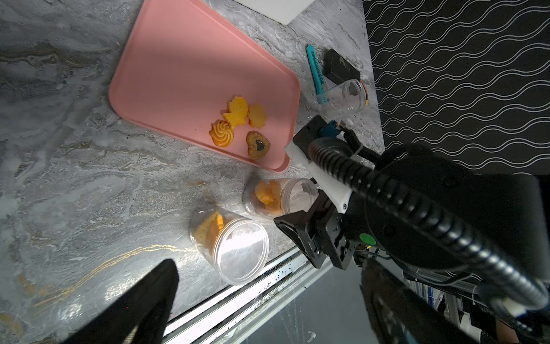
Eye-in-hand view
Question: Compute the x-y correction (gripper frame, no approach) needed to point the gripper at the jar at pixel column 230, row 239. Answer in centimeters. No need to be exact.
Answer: left by 4, down by 7

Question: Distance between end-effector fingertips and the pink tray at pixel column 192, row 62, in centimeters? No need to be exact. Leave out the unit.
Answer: 32

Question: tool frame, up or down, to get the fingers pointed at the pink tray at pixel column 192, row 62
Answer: up

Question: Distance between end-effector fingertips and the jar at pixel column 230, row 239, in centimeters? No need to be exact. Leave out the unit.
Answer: 11

